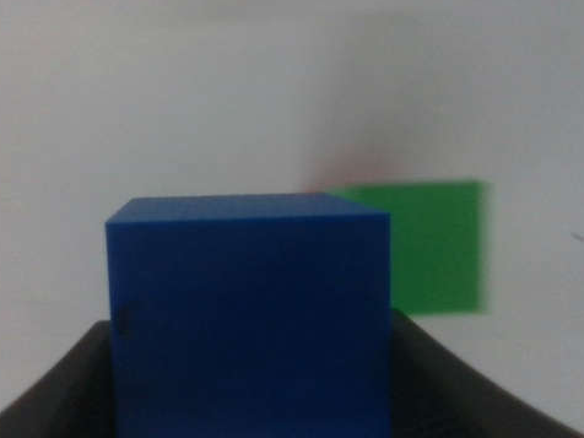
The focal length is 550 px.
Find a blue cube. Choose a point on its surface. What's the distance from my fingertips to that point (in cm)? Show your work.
Where the fingertips would meet: at (260, 353), depth ~ 11.9 cm
Blue cube: at (249, 274), depth ~ 10.7 cm
Forward = object depth - fingertip depth = 10.7 - 11.9 = -1.2 cm
Right of the fingertips ~ -0.2 cm
Down from the fingertips ~ -1.8 cm
Distance = sqrt(forward**2 + right**2 + down**2) = sqrt((-1.2)**2 + (-0.2)**2 + (-1.8)**2) = 2.2 cm
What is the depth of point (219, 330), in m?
0.106
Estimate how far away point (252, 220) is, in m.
0.107
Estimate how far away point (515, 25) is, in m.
0.309
